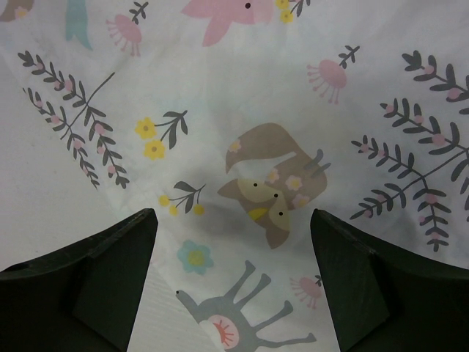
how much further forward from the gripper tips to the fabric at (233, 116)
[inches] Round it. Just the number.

2

